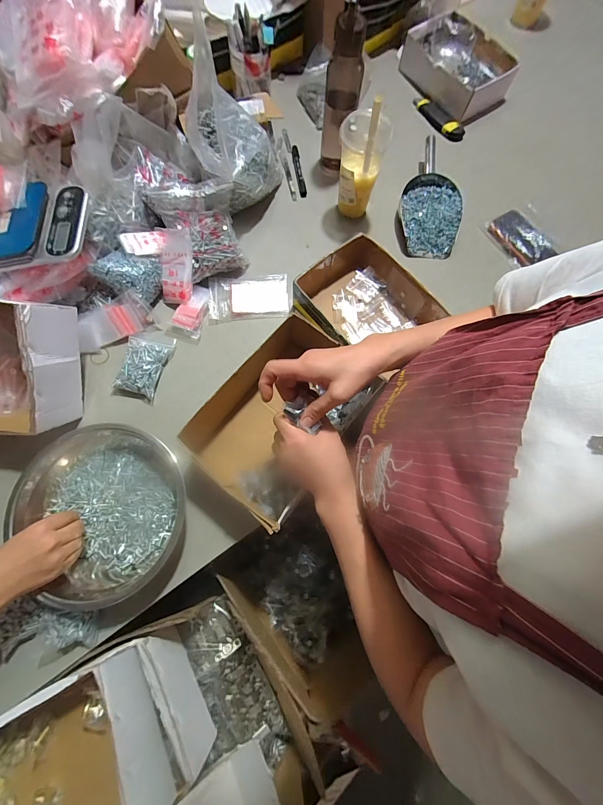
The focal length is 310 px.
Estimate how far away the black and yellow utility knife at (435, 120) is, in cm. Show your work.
Opposite edges: (413, 101), (462, 140)
Real size across the view ≈ 15.2 cm
Size in the image = sqrt((462 - 413)^2 + (140 - 101)^2) = 63 px
Depth = focal length * real size / size in the image = 310 * 15.2 / 63 = 74.8 cm
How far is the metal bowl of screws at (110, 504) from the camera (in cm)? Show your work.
Opposite edges: (94, 424), (94, 611)
Real size across the view ≈ 28.9 cm
Size in the image = 611 - 424 = 187 px
Depth = focal length * real size / size in the image = 310 * 28.9 / 187 = 47.9 cm
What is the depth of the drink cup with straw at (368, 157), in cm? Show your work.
Opposite edges: (365, 108), (361, 218)
Real size across the view ≈ 20.7 cm
Size in the image = sqrt((365 - 361)^2 + (218 - 108)^2) = 110 px
Depth = focal length * real size / size in the image = 310 * 20.7 / 110 = 58.3 cm
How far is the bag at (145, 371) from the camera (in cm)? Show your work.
Opposite edges: (157, 330), (134, 396)
Real size across the view ≈ 12.9 cm
Size in the image = sqrt((157 - 134)^2 + (396 - 330)^2) = 70 px
Depth = focal length * real size / size in the image = 310 * 12.9 / 70 = 57.1 cm
